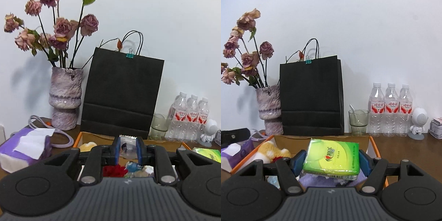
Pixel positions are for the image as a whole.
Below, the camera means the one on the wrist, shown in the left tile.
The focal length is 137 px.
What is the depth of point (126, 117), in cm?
48.6
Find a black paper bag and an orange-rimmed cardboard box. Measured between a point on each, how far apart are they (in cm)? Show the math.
Black paper bag: at (122, 91), depth ≈ 47.0 cm
Orange-rimmed cardboard box: at (78, 139), depth ≈ 32.2 cm
Offset across the image ≈ 17.0 cm
Depth offset = 47.0 - 32.2 = 14.8 cm
Straight-line distance = √(offset across the image² + depth offset²) = √(17.0² + 14.8²) = 22.5 cm
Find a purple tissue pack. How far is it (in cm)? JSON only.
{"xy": [23, 148], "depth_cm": 21.7}
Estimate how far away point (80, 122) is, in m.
0.578
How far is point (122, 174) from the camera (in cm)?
24.9
